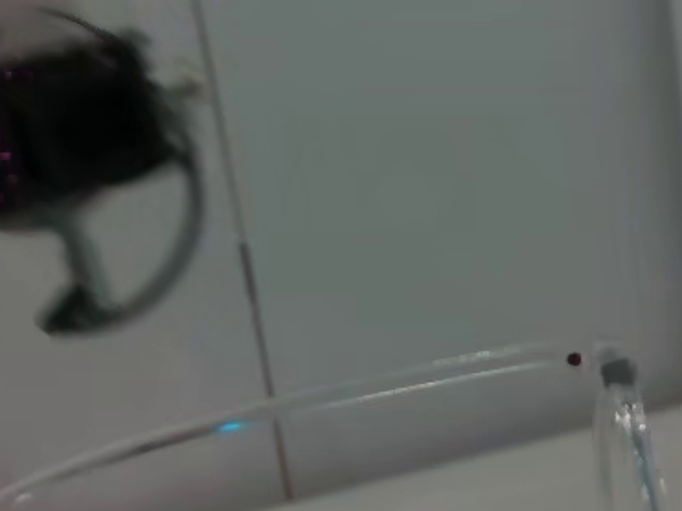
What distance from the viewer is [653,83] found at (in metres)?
0.89

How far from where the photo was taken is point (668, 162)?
0.90 metres

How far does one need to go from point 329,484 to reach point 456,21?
1.243ft

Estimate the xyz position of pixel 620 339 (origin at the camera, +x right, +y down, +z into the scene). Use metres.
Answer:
(0.234, 0.070, 0.932)

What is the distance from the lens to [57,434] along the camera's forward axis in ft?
2.80

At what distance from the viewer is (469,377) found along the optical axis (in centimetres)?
91.0

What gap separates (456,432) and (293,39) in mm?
345

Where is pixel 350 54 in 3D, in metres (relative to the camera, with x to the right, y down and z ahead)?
(0.007, -0.152, 0.835)

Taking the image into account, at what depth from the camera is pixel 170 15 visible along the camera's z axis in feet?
2.63

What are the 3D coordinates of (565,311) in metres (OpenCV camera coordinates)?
(0.185, 0.046, 0.916)

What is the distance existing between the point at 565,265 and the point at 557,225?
0.04m

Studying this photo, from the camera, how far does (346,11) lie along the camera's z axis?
32.56 inches

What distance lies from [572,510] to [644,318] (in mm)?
212

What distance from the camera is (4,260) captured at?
816mm

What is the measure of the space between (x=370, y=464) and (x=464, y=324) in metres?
0.14

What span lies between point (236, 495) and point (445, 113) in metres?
0.34

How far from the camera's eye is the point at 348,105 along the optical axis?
2.766 ft

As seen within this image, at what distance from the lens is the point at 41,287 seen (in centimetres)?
82.6
